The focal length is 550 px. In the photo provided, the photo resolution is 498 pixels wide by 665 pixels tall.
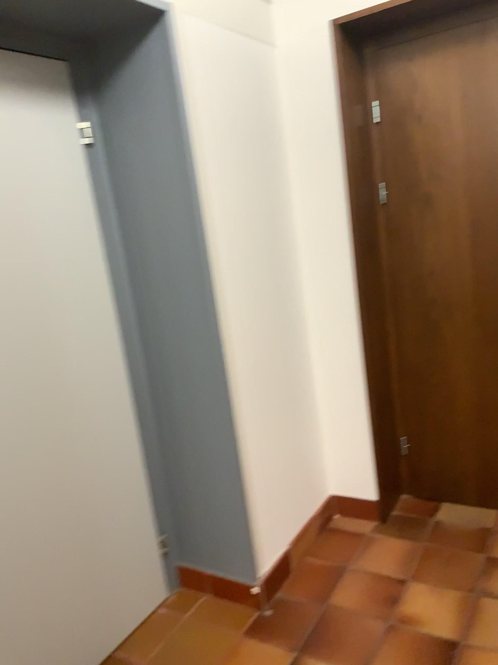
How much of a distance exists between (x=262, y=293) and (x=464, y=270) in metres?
0.92

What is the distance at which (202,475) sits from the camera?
2211 mm

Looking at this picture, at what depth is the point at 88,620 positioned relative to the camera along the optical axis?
1.92 m

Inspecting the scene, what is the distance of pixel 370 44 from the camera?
243cm

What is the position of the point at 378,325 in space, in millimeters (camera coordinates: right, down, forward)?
(612, -2, 2590)

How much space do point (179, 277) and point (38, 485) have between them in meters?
0.84

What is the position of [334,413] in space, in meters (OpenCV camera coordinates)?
(0.41, 0.42, 2.63)

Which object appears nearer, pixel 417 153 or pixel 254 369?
pixel 254 369

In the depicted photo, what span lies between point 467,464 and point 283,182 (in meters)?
1.57

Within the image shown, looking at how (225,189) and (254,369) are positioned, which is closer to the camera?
(225,189)

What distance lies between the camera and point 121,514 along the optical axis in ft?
6.80

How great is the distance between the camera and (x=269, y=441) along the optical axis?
223 centimetres

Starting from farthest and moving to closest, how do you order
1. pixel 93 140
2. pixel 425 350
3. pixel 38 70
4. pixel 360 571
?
pixel 425 350 → pixel 360 571 → pixel 93 140 → pixel 38 70

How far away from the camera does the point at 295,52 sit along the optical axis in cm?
232

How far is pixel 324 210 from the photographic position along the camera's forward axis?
2.43 metres

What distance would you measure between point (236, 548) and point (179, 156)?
151 cm

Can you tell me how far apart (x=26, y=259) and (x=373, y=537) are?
1874 mm

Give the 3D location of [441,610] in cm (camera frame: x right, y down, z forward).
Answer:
(70, 103, 201)

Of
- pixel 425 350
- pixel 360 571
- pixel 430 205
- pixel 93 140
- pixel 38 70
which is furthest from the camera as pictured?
pixel 425 350

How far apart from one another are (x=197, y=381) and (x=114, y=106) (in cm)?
105

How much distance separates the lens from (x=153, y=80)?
187 cm

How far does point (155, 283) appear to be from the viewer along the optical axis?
208 centimetres

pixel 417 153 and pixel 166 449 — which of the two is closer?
pixel 166 449
